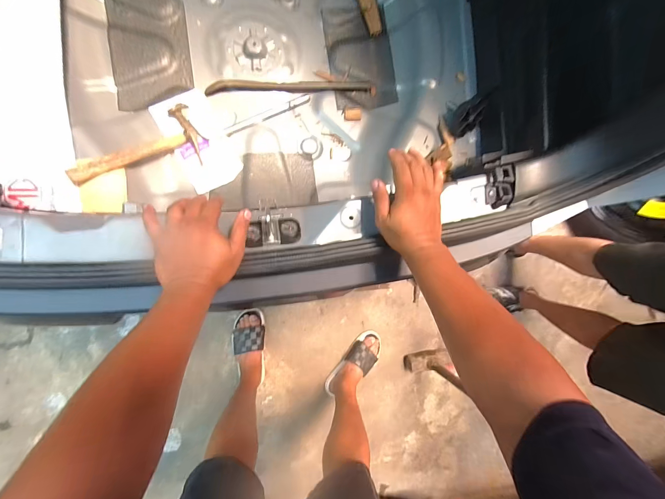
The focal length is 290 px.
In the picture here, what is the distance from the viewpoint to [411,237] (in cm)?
42.9

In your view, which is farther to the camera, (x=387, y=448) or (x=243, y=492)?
(x=387, y=448)

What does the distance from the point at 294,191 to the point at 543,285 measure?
1220 mm

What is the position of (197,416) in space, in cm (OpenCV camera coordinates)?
(-48.1, 59.2, 104.7)

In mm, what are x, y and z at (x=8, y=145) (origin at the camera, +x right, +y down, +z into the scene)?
(-543, -174, 494)

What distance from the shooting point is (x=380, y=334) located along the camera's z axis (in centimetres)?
116.6

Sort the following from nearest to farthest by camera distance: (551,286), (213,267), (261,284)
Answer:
1. (213,267)
2. (261,284)
3. (551,286)

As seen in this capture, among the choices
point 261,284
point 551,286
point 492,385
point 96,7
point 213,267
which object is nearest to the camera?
point 492,385

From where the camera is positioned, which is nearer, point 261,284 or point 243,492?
point 261,284

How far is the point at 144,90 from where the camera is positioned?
60.1cm

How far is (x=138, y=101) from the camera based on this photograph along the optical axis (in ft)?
1.971

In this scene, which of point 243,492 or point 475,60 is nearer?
point 243,492

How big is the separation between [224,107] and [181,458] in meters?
1.138

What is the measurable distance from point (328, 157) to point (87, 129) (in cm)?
46.1

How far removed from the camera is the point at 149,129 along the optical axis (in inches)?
23.55

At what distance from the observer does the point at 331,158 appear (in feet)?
2.261

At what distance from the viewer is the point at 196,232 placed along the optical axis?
394mm

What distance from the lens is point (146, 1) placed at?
59.0 centimetres

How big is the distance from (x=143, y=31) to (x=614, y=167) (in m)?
0.880

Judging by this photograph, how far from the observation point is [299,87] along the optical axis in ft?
2.192

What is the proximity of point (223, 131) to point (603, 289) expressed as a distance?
5.141ft

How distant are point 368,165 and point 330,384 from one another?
0.826 metres

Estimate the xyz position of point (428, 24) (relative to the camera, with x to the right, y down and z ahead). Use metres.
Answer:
(0.210, -0.488, 0.641)
